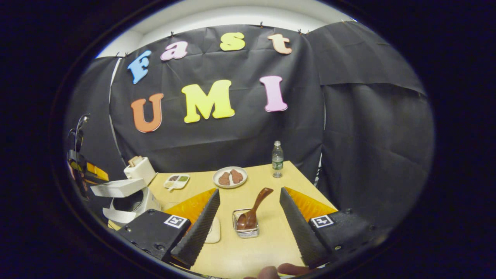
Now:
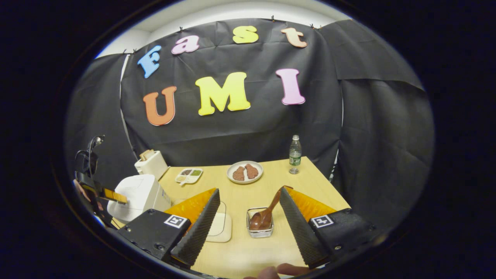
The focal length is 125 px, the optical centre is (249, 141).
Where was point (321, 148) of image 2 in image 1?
[304, 152]
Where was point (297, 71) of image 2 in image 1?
[280, 78]
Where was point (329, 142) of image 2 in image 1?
[312, 146]
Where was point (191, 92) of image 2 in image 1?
[177, 99]
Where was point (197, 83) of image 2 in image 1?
[183, 90]
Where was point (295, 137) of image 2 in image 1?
[277, 142]
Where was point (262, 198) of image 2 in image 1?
[247, 201]
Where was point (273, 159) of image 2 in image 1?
[257, 164]
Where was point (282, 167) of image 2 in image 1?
[266, 171]
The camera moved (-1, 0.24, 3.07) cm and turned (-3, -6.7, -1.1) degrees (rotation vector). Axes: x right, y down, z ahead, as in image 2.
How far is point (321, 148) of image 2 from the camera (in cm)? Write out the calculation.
Match in image 1: (304, 152)
Lens distortion: too large to triangulate
Depth by eye ≈ 92.1 cm
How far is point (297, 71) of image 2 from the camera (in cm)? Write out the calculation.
Match in image 1: (280, 78)
Lens distortion: too large to triangulate
Depth by eye ≈ 73.6 cm
